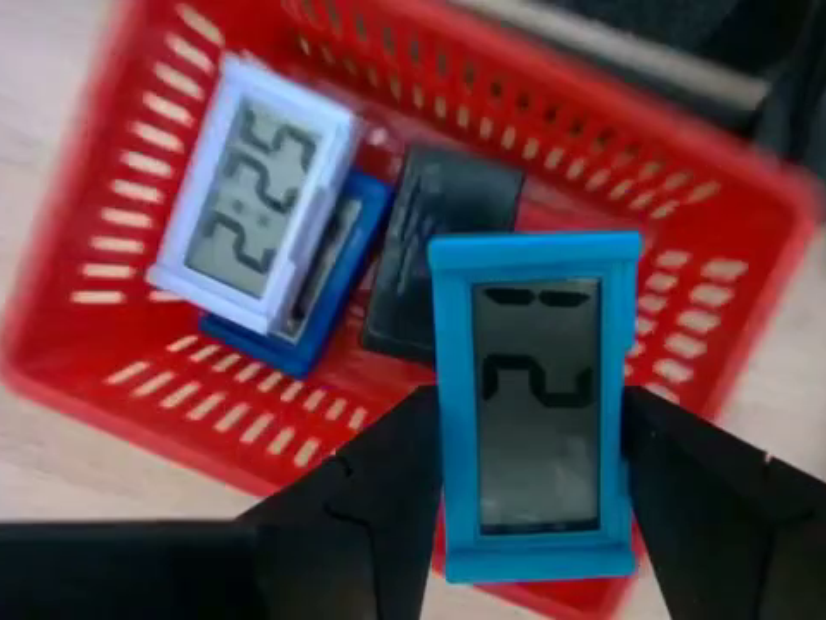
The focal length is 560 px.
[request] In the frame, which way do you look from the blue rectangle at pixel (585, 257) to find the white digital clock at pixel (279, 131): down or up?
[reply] up
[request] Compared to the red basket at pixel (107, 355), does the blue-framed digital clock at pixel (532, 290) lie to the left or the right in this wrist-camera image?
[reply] right
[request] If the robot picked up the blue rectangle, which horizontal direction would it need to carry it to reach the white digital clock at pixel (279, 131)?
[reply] left
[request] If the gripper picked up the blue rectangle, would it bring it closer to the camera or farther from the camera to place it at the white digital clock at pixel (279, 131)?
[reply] farther
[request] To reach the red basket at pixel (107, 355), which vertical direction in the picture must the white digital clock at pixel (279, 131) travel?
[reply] down
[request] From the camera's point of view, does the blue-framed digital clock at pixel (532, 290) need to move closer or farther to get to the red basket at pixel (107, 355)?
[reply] farther
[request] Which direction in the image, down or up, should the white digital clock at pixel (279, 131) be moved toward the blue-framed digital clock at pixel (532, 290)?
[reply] down
